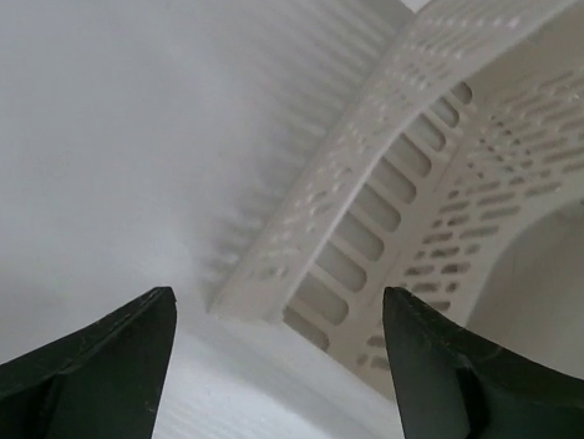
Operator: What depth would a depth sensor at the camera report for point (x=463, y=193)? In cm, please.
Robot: The z-distance from the camera to point (x=463, y=193) is 31.1 cm.
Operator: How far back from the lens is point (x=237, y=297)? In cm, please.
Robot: Along the camera's viewing axis, point (x=237, y=297) is 24.2 cm out.
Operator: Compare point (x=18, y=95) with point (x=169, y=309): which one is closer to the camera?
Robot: In the comparison between point (x=18, y=95) and point (x=169, y=309), the closer to the camera is point (x=169, y=309).
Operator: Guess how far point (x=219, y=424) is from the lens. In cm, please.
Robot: Point (x=219, y=424) lies at roughly 25.7 cm from the camera.
